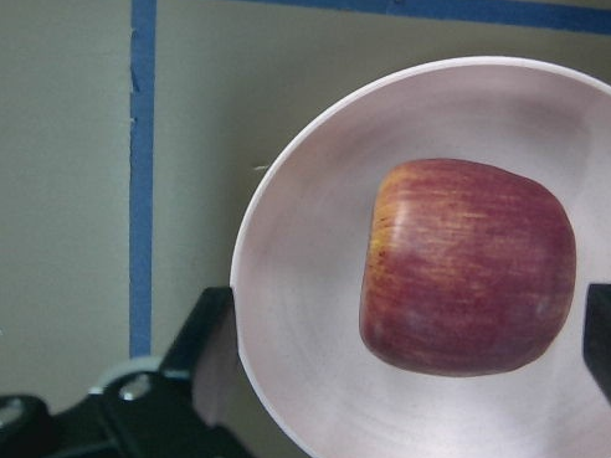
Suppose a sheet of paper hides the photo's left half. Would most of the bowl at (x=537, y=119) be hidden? no
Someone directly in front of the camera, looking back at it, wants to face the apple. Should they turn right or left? left
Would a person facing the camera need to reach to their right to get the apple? no
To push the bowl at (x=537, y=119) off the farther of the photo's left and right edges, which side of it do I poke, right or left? right
